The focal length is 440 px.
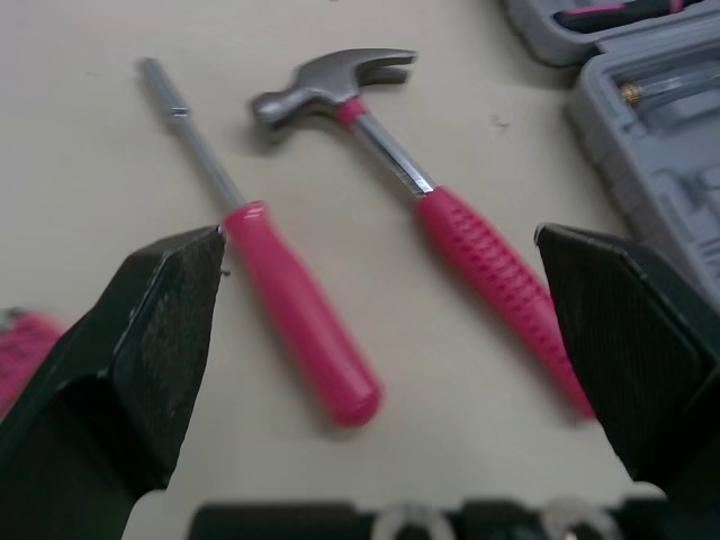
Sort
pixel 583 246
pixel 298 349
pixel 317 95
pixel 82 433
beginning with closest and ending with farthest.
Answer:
1. pixel 82 433
2. pixel 583 246
3. pixel 298 349
4. pixel 317 95

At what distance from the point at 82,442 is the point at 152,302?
20 millimetres

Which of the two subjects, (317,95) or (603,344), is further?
(317,95)

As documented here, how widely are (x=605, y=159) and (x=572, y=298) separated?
0.401 ft

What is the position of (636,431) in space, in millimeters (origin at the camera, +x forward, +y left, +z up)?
(66, -42, -25)

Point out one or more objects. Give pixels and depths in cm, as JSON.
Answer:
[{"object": "screwdriver handle", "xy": [295, 318], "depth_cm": 14.7}]

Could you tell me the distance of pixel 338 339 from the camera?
0.477 feet

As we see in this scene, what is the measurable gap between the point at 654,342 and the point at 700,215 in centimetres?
14.8

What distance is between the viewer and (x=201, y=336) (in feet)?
0.271

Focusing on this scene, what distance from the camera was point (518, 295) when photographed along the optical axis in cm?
15.4

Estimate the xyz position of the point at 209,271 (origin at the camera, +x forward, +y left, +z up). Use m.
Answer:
(0.091, 0.031, -0.001)

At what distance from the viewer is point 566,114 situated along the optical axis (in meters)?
0.199

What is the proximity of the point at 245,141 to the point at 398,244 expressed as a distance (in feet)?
0.269

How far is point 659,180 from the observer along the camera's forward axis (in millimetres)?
176

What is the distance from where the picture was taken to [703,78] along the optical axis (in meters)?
0.195

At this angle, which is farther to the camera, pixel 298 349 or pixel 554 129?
pixel 554 129

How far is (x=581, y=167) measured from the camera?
0.189 meters

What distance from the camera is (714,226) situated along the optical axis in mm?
170
